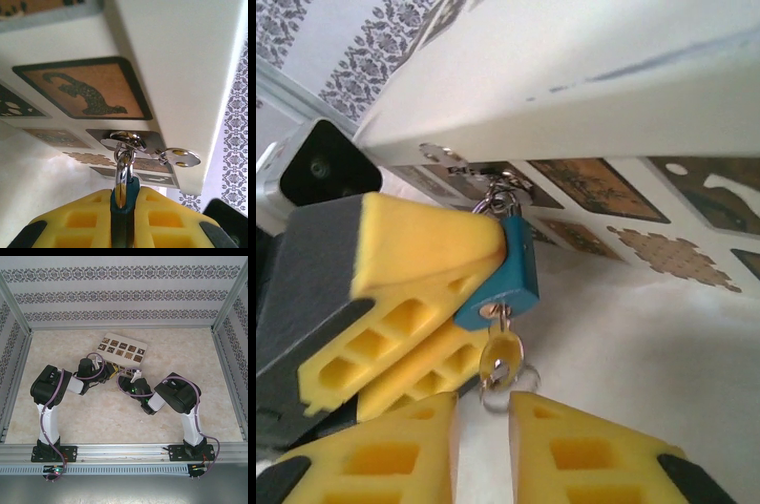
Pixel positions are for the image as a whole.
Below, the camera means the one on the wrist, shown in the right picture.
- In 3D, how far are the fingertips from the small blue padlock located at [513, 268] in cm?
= 3.4
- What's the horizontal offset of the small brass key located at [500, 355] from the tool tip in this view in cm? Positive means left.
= -0.4
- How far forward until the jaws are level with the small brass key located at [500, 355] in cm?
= 1.9
